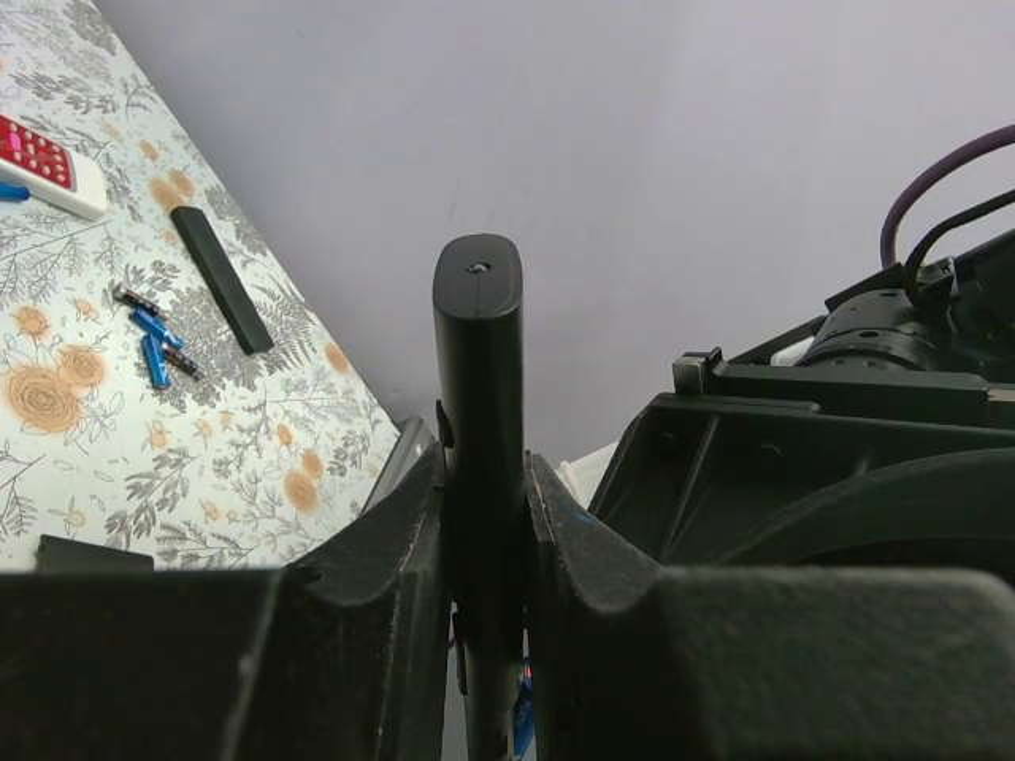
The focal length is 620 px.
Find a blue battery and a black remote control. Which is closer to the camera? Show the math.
Blue battery: pixel (153, 325), depth ≈ 47.0 cm
Black remote control: pixel (192, 222), depth ≈ 57.5 cm
Compare the depths: 47.0 < 57.5
Closer: blue battery
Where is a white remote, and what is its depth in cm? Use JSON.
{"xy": [57, 175], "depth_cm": 44.3}
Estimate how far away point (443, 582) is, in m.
0.094
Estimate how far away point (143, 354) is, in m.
0.458
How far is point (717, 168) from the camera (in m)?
0.681
